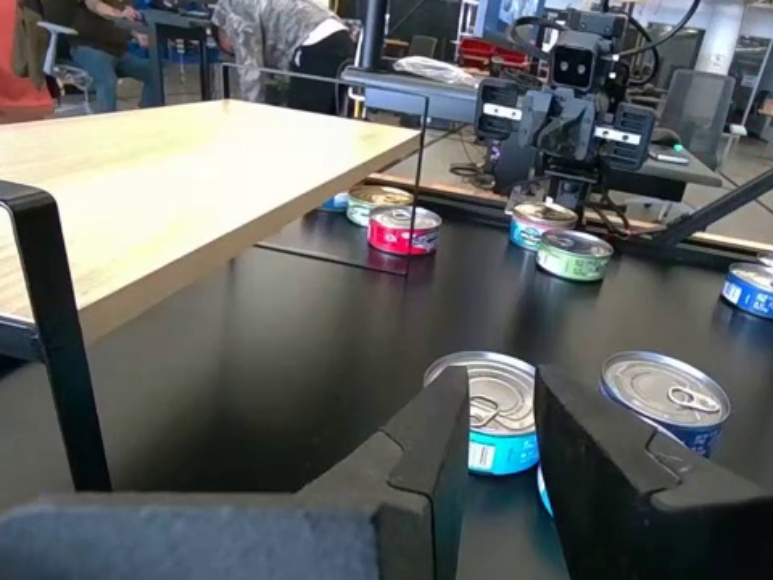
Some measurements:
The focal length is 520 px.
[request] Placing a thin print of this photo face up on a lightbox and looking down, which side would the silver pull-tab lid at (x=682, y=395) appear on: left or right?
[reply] right
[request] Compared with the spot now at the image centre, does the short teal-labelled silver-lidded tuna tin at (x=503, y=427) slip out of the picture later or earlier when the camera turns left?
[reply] earlier
